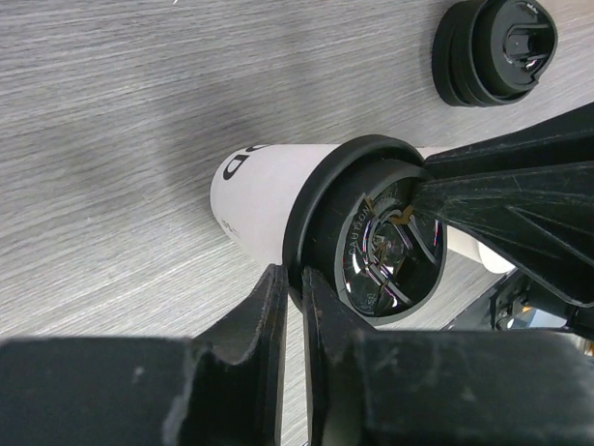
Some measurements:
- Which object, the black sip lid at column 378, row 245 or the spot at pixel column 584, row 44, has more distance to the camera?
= spot at pixel column 584, row 44
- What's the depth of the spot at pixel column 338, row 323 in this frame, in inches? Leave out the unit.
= 3.4
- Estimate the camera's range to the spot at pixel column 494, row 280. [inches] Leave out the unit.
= 19.9
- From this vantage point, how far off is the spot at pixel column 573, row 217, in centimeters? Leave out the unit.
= 12.4
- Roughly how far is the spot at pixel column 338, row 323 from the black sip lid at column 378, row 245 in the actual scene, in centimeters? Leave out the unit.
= 7.4
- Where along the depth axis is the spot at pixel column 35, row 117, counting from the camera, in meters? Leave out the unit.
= 0.175
